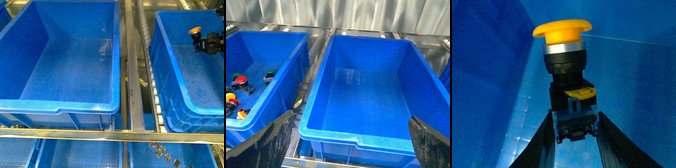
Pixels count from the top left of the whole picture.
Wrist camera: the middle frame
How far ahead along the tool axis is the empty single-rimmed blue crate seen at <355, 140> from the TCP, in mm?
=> 91
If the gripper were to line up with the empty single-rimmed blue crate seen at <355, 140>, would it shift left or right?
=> right
